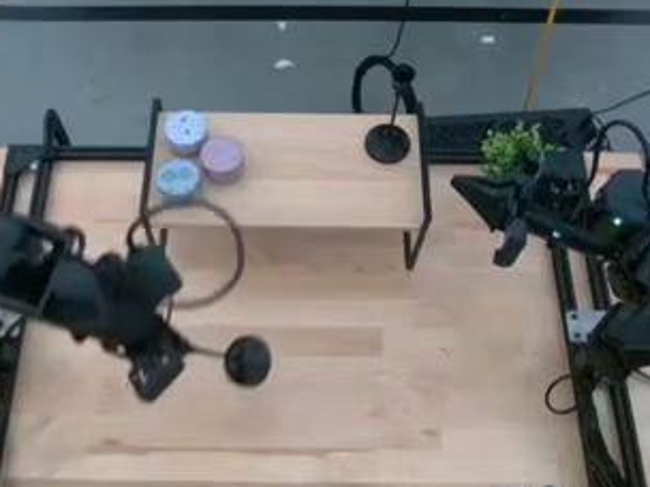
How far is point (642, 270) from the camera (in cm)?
78.5
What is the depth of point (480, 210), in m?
0.829
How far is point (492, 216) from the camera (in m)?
0.821
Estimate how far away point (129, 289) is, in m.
0.574
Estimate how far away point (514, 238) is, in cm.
74.7
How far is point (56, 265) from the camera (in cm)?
58.3
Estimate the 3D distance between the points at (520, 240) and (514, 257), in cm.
2.7
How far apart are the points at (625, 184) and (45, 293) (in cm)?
59.9
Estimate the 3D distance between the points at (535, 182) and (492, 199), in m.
0.054
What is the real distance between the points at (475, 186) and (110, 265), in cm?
45.9
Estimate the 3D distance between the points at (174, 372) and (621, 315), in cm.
62.6
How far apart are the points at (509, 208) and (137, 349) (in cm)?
45.0
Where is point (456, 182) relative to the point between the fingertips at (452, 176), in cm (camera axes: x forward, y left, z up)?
-0.4, -0.4, -0.8
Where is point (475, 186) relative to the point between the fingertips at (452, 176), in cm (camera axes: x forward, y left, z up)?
-1.6, -2.4, -1.5
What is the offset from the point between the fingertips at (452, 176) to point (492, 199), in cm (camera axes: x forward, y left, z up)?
-1.2, -4.6, -3.0
